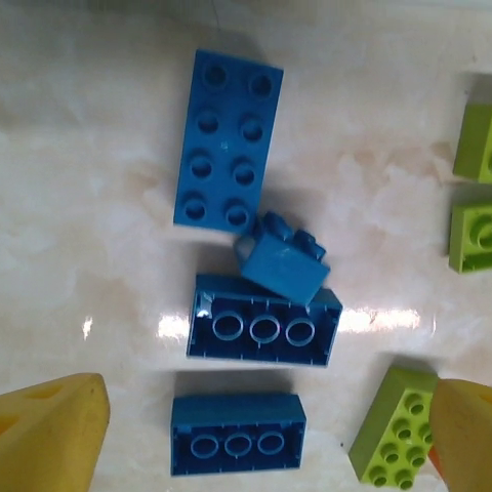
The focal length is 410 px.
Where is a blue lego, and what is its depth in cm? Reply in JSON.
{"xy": [234, 94], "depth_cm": 14.3}
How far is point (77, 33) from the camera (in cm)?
14.7
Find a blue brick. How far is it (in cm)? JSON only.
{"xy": [222, 433], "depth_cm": 19.3}
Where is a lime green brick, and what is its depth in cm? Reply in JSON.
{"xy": [388, 451], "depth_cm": 20.8}
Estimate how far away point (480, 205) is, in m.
0.182
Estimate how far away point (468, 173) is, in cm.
17.5
